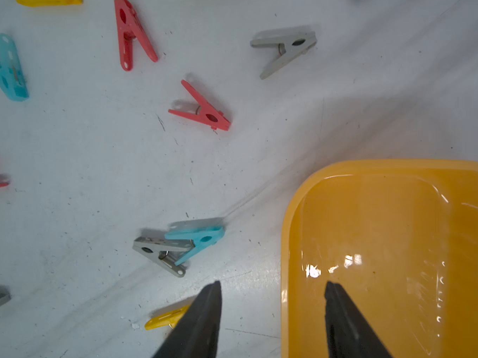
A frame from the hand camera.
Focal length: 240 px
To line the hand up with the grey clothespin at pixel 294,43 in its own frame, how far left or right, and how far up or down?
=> 1.6 cm to the right, 8.2 cm up
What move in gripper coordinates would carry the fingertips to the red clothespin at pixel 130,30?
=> 12.7 cm to the left, 9.1 cm up, 16.8 cm forward
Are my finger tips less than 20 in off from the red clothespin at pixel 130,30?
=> Yep
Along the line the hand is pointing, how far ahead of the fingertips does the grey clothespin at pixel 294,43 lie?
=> 16.5 cm
